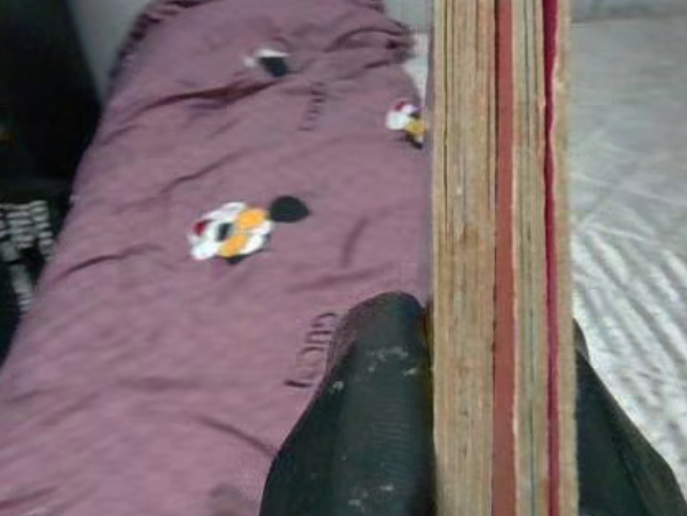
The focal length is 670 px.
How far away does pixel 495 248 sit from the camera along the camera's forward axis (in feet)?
0.229

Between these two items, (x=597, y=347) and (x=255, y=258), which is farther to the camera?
(x=255, y=258)

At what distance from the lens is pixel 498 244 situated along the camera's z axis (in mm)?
68

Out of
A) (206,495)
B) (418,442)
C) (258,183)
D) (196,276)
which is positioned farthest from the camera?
(258,183)

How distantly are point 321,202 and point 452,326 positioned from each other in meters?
0.724

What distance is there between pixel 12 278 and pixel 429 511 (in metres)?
1.147

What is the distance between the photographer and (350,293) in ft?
2.114

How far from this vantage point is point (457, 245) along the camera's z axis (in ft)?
0.232

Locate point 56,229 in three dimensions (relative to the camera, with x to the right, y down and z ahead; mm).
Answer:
(-439, -43, 1078)

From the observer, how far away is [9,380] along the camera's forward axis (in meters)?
0.614

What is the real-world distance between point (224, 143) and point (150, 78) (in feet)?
0.707

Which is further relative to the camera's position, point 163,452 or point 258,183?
point 258,183

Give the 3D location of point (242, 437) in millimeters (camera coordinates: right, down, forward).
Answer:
(-77, 138, 516)

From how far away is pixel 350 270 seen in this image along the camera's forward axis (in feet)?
2.211

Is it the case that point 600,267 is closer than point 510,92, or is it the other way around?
point 510,92

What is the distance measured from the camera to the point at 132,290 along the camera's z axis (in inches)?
27.47

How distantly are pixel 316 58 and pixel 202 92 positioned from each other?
19.4 cm

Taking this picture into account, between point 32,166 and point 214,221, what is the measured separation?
452 mm

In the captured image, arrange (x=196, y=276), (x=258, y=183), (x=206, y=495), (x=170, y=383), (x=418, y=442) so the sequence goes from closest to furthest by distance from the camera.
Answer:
(x=418, y=442)
(x=206, y=495)
(x=170, y=383)
(x=196, y=276)
(x=258, y=183)

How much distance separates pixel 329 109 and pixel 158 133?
23.8 cm

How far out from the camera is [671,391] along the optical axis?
52.7 centimetres

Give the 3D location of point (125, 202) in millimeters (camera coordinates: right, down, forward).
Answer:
(-258, -65, 829)

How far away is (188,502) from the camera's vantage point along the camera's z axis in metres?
0.475
